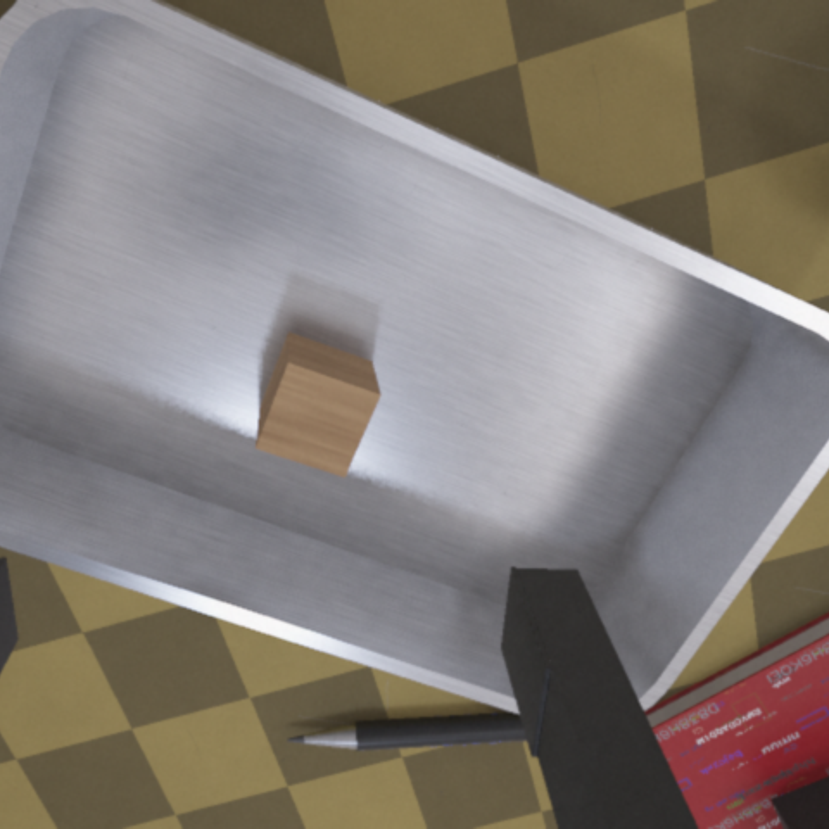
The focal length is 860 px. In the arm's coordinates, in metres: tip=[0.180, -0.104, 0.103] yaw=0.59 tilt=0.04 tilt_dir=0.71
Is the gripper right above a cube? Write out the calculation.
Cube: pixel (316, 405)
Where the gripper would land: (274, 327)
Offset right in the picture ≈ 0.014 m
Offset up in the picture ≈ -0.014 m
Picture right, in the arm's axes = (cos(yaw), sin(yaw)) = (cos(0.59), sin(0.59)) = (0.831, 0.556)
Picture up, in the arm's axes = (-sin(yaw), cos(yaw)) = (-0.556, 0.831)
Move = offset right × picture right + offset up × picture up = 0.014 × (0.831, 0.556) + (-0.014) × (-0.556, 0.831) = (0.019, -0.004) m
Goal = tip + move = (0.180, -0.104) + (0.019, -0.004) = (0.199, -0.108) m
Distance to move = √(0.019² + (-0.004)²) = 0.019 m
Lined up (within 0.02 m)? 0.019 < 0.02, so yes
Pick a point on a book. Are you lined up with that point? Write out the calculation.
Book: pixel (778, 717)
Where the gripper would land: (274, 327)
Offset right in the picture ≈ 0.193 m
Offset up in the picture ≈ -0.153 m
Picture right, in the arm's axes = (cos(yaw), sin(yaw)) = (cos(0.59), sin(0.59)) = (0.831, 0.556)
Picture up, in the arm's axes = (-sin(yaw), cos(yaw)) = (-0.556, 0.831)
Move = offset right × picture right + offset up × picture up = 0.193 × (0.831, 0.556) + (-0.153) × (-0.556, 0.831) = (0.245, -0.020) m
Goal = tip + move = (0.180, -0.104) + (0.245, -0.020) = (0.425, -0.124) m
Distance to move = √(0.245² + (-0.020)²) = 0.246 m
Lined up (within 0.02 m)? 0.246 ≥ 0.02, so no
